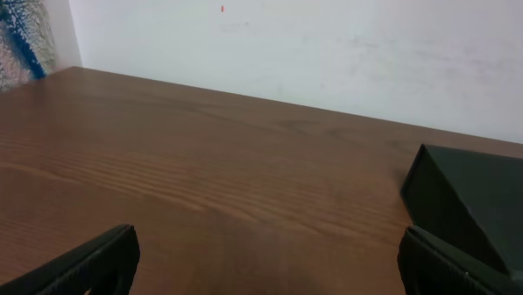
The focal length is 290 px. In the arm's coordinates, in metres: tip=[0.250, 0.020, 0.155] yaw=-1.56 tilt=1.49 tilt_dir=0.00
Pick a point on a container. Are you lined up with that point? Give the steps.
Container: at (479, 200)
Spot straight below the gripper: below the picture
Gap right in the picture ≈ 0.223 m
Gap up in the picture ≈ 0.143 m
Picture right, in the arm's axes = (cos(yaw), sin(yaw)) = (cos(-1.56), sin(-1.56)) = (0.011, -1.000)
Picture up, in the arm's axes = (-sin(yaw), cos(yaw)) = (1.000, 0.011)
Move = gap right × picture right + gap up × picture up = 0.223 × (0.011, -1.000) + 0.143 × (1.000, 0.011) = (0.145, -0.221) m
Goal = tip + move = (0.250, 0.020) + (0.145, -0.221) = (0.395, -0.201) m
Distance to move = √(0.145² + (-0.221)²) = 0.264 m
Lined up (within 0.02 m)? 0.264 ≥ 0.02, so no
